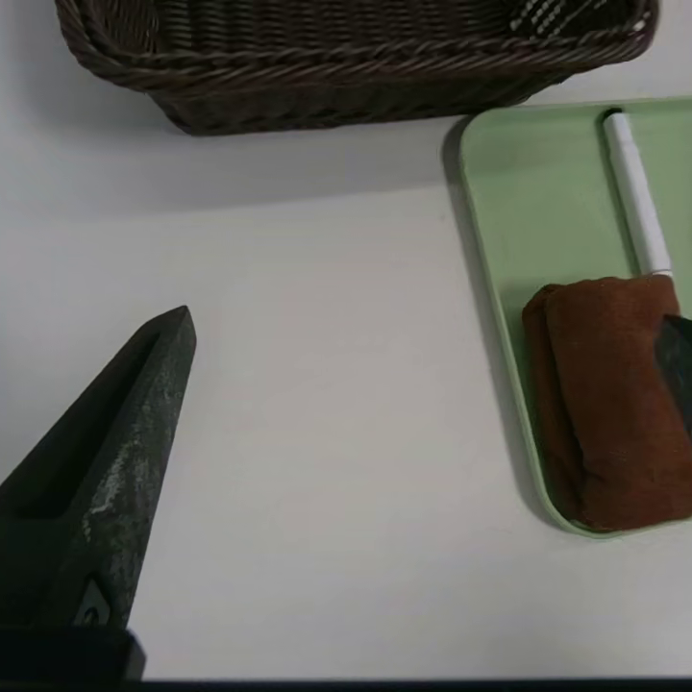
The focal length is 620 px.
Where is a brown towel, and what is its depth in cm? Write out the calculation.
Location: (621, 464)
Edges: (591, 281), (636, 527)
Apparent size = sqrt((636 - 591)**2 + (527 - 281)**2) = 250 px
Physical size ~ 12.5 cm
Distance = focal length * physical size / apparent size = 620 * 12.5 / 250 = 31.0 cm
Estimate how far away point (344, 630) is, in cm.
31.0
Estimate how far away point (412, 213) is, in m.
0.379
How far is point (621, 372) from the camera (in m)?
0.306
